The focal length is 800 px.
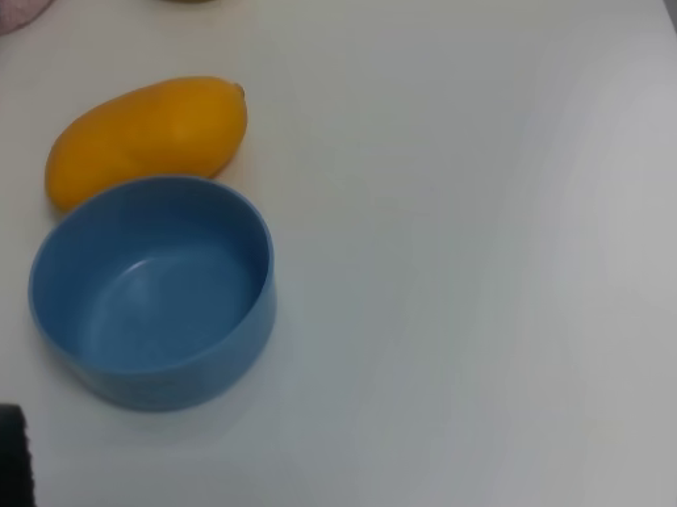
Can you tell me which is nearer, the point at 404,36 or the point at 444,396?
the point at 444,396

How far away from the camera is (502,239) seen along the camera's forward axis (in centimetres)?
44.7

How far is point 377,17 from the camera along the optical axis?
575mm

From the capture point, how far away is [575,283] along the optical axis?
1.399 feet

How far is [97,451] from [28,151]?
21.8 centimetres

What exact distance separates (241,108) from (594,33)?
0.254 meters

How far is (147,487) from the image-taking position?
14.56 inches

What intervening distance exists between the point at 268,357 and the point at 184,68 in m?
0.241

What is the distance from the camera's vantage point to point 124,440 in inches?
15.15

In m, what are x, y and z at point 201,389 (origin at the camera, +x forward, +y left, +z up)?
(0.381, 0.065, -0.065)

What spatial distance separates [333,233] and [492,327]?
10.6cm

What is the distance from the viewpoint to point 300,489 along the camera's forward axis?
0.365 metres

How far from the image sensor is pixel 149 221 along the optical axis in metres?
0.432

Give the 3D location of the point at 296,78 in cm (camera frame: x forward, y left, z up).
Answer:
(54.0, 2.8, 11.8)

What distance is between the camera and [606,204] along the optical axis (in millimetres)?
458

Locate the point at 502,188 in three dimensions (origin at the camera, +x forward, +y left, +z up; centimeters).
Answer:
(47.0, -9.7, 3.8)

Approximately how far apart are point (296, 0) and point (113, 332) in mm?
299

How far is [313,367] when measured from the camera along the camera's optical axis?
403 millimetres

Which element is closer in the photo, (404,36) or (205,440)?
(205,440)

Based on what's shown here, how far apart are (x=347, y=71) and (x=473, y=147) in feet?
0.355

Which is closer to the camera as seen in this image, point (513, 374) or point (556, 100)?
point (513, 374)
